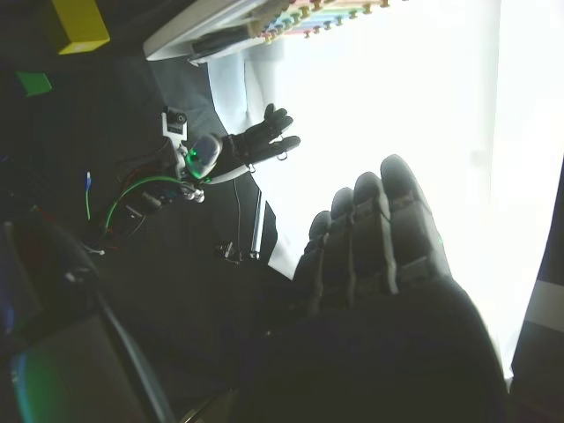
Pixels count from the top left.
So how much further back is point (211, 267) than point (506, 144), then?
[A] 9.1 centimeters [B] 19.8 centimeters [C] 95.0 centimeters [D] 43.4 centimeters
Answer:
D
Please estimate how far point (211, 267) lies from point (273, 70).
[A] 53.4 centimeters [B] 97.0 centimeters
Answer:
A
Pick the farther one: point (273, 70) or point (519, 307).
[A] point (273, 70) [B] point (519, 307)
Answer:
A
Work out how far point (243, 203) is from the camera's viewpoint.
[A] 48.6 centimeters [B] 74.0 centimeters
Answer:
B
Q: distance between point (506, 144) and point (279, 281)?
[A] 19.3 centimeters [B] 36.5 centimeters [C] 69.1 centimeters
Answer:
C
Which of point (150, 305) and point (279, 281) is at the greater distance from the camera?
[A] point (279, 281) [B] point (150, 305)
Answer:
A
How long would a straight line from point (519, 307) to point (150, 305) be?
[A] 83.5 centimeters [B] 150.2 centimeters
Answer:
A
